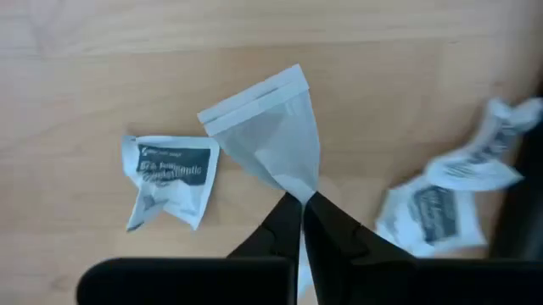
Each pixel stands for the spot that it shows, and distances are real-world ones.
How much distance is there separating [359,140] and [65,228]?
0.553ft

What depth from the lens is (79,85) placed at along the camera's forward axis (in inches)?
4.89

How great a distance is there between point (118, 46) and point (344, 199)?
0.430 feet

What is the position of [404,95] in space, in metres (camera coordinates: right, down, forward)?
(0.063, -0.028, 0.129)

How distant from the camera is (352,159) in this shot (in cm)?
14.0

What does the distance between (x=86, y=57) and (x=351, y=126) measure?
12.5cm

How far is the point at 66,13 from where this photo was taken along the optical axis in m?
0.115

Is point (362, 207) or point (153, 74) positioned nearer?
point (153, 74)

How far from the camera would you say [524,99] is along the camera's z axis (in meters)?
0.130

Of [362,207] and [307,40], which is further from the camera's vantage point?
[362,207]

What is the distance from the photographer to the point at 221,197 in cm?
14.7

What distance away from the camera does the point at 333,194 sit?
0.482ft

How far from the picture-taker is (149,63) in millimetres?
121

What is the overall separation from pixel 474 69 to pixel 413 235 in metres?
0.091

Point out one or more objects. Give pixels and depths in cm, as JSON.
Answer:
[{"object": "wooden table", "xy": [103, 94], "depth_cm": 12.6}]

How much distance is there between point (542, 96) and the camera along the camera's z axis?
0.128m

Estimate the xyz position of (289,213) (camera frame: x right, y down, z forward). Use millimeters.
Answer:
(5, 18, 81)
